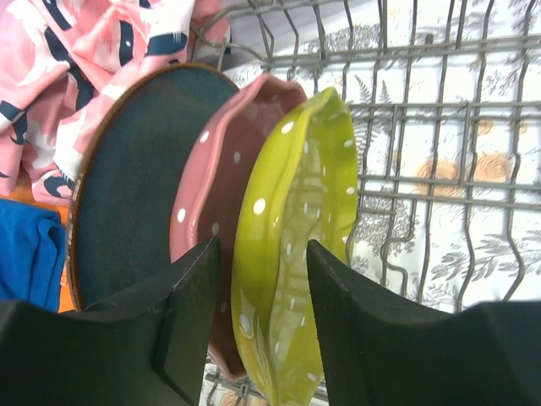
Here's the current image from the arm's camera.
Q: One statement says the dish rack seen at (374, 114) is right of the image centre; another says it is left. Which should be rejected, the second or the first?
A: The second.
Q: The dish rack seen at (374, 114) gets reached by a sideways scan starting at the image centre if the scan goes which way, left or right?
A: Right.
